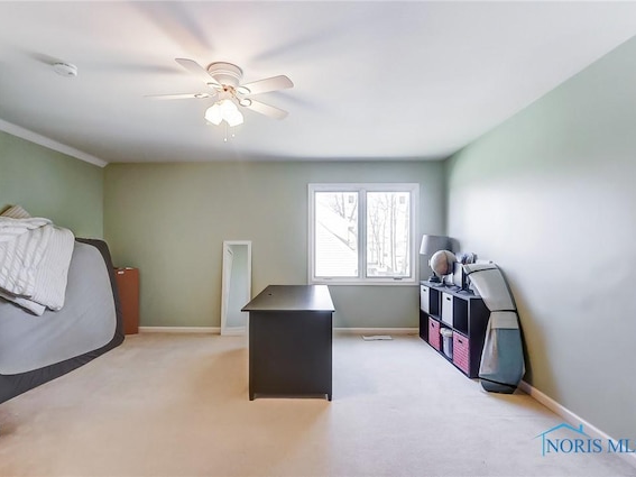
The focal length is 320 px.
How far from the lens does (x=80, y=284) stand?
3453 millimetres

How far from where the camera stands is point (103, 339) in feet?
12.0

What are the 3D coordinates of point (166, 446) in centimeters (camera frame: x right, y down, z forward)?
(-95, 130, 196)

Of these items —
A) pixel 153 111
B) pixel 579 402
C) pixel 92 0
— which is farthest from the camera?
pixel 153 111

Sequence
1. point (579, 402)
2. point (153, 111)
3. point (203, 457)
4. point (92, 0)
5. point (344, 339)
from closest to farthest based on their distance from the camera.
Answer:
point (92, 0) < point (203, 457) < point (579, 402) < point (153, 111) < point (344, 339)

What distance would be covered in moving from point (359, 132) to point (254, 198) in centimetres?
191

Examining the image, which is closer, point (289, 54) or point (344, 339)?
point (289, 54)

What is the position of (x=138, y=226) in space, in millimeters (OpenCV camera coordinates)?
(-2646, -181, 4577)

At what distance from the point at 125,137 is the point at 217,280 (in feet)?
7.16

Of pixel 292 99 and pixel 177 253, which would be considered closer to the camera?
pixel 292 99

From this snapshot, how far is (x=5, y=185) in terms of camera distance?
3082 millimetres

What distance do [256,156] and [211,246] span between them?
4.77ft

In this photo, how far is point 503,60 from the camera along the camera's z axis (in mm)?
2094

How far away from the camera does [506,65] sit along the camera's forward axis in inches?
85.4

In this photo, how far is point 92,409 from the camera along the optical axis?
2.37m

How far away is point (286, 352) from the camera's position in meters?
2.65

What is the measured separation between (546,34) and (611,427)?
7.70ft

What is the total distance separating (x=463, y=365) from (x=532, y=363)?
61 cm

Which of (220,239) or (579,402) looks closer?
(579,402)

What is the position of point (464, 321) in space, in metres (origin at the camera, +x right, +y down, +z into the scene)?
(1.50, 0.86, 3.39)

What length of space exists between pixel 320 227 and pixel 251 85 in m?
2.92

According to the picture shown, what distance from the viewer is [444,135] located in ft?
11.8

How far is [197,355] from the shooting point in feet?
11.9
